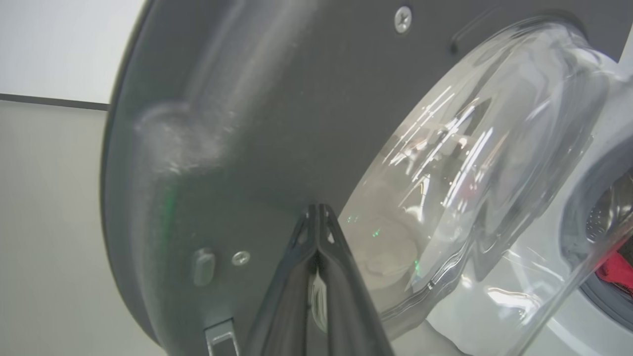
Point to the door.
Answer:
(223,124)

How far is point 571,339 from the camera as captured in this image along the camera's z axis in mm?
331

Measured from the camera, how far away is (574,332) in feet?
1.089
